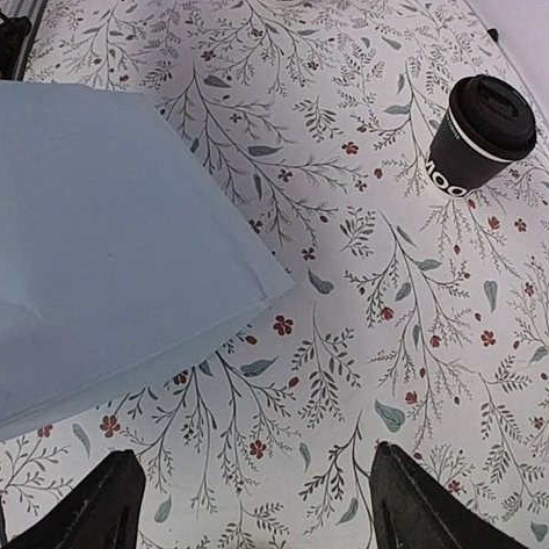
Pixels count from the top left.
tool tip to the takeout coffee located at (479, 134), distance please
(Unit: m) Return JSON.
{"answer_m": 0.302}
